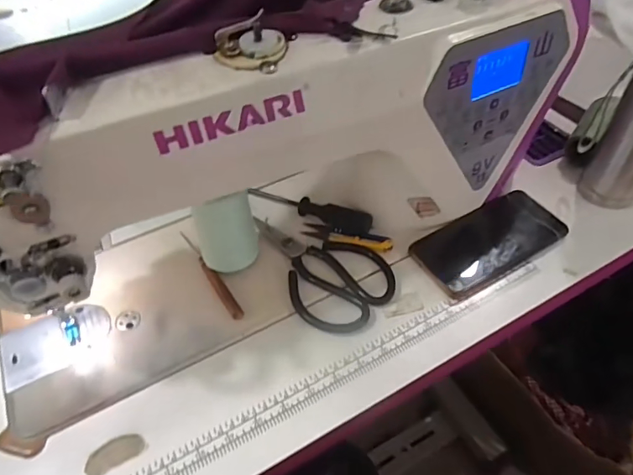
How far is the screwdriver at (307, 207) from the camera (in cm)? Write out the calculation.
Edge pixels: (249, 193), (372, 224)
True span across the view: about 14.3 cm
Span in the image = sqrt((372 - 249)^2 + (224 - 193)^2) = 127 px
Focal length: about 470 px
Depth = focal length * true span / span in the image = 470 * 14.3 / 127 = 52.9 cm
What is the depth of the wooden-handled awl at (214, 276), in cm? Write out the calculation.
Edge pixels: (181, 231), (240, 318)
True span across the view: about 10.9 cm
Span in the image = sqrt((240 - 181)^2 + (318 - 231)^2) = 105 px
Depth = focal length * true span / span in the image = 470 * 10.9 / 105 = 48.8 cm
